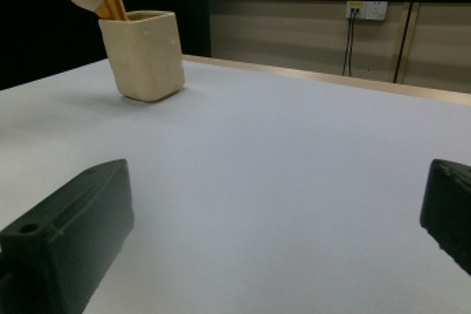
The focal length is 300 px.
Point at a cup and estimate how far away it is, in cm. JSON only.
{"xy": [141, 40], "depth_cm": 37.2}
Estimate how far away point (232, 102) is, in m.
0.408
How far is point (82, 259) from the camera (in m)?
0.066
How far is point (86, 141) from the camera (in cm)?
33.4
